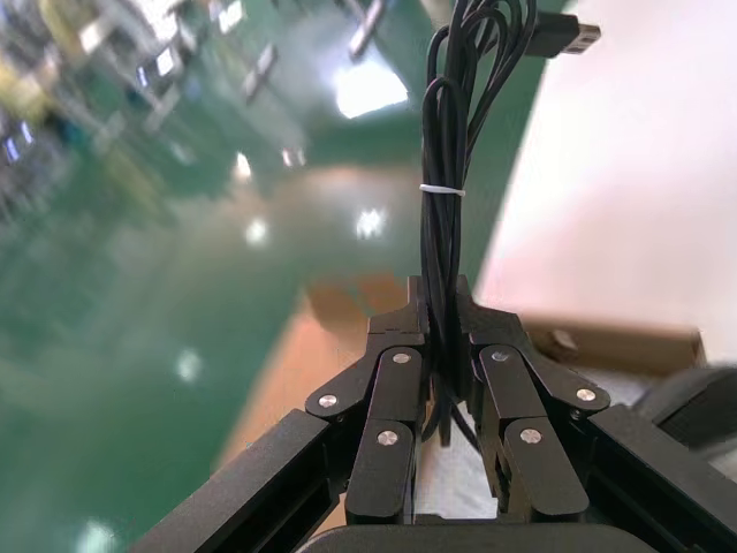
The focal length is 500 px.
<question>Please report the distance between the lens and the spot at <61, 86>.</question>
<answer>~3.0 m.</answer>
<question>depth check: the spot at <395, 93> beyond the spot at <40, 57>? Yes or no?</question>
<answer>No.</answer>
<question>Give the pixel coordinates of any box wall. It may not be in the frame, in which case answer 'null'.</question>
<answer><616, 345></answer>
